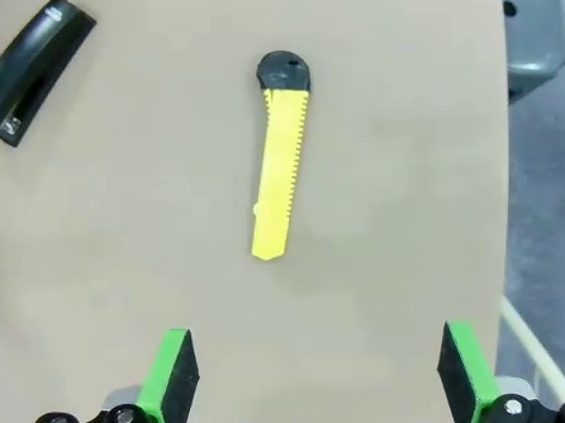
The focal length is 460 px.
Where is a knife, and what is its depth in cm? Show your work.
Location: (276, 160)
Edges: (278, 258), (284, 51)
Size in pixels = sqrt((284 - 278)^2 + (258 - 51)^2) = 207 px
Actual size ≈ 14.5 cm
Depth = focal length * actual size / size in pixels = 460 * 14.5 / 207 = 32.2 cm
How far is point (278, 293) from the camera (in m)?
0.332
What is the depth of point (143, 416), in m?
0.107
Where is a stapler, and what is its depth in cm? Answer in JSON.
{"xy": [28, 69], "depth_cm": 26.7}
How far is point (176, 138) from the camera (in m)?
0.320
